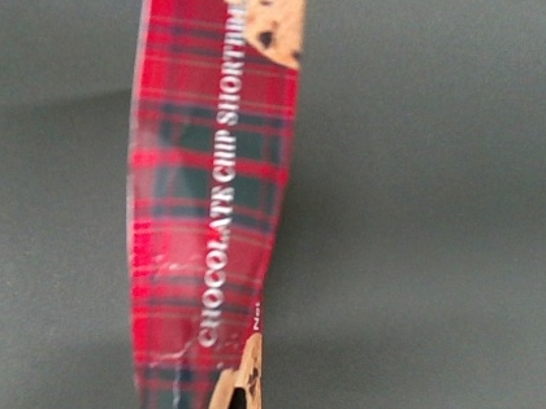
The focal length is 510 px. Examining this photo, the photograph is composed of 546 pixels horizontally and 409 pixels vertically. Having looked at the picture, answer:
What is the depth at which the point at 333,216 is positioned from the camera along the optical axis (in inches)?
8.85

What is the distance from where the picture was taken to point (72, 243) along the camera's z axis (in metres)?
0.186

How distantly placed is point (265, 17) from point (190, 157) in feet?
0.120

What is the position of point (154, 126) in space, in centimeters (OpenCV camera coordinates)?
(-2.6, -1.7, 11.1)

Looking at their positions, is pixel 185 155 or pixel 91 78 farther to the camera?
pixel 91 78

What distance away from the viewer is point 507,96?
272 millimetres

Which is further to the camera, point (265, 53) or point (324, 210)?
point (324, 210)

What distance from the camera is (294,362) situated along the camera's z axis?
203 millimetres

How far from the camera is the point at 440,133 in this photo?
25.4 centimetres

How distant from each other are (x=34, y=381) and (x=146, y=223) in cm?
10.3

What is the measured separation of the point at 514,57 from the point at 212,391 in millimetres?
249

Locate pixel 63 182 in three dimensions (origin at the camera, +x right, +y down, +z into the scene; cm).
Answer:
(-8.2, -0.9, 19.1)

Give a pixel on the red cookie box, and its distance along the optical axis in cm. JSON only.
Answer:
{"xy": [213, 227], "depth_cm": 11.0}

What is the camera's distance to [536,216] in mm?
261

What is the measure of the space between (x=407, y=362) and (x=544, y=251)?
0.095 metres

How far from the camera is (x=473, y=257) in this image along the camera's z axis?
0.244m

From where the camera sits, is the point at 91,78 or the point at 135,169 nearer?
the point at 135,169

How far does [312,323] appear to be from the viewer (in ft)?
0.689
